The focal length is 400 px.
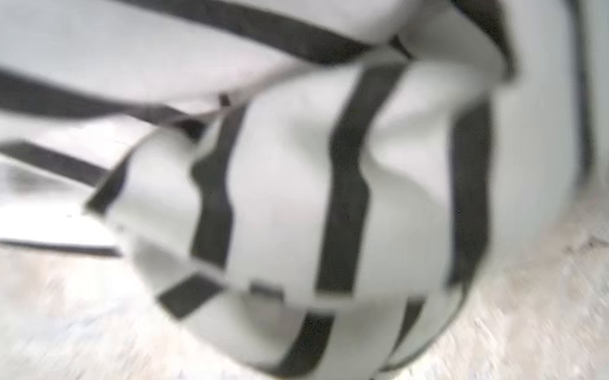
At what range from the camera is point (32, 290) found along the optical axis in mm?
124

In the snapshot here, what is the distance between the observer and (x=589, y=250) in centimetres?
11.5

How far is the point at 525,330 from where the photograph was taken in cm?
12.6

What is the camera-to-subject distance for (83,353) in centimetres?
13.2

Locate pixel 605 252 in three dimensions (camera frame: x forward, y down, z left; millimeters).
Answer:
(115, 18, -94)

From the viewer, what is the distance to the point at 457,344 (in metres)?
0.129

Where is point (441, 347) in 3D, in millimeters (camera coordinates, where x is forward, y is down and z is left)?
(129, 49, -46)

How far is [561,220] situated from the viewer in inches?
4.40

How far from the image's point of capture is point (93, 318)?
127 millimetres

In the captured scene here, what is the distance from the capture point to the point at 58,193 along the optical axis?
11.0cm

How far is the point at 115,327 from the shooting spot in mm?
128

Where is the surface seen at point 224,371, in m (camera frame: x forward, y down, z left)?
(0.134, 0.054, 0.025)
